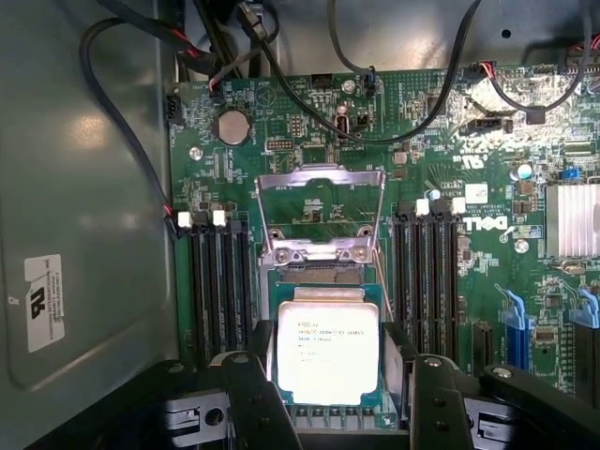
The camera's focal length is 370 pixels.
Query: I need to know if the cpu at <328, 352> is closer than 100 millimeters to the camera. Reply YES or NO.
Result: NO
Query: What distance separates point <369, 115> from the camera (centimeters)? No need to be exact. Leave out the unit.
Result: 21
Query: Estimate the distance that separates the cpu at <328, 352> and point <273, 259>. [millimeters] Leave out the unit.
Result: 90
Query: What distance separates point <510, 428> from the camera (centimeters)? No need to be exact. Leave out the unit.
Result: 9
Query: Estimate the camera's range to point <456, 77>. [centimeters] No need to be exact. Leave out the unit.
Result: 22
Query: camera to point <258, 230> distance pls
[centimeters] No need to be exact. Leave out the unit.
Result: 23
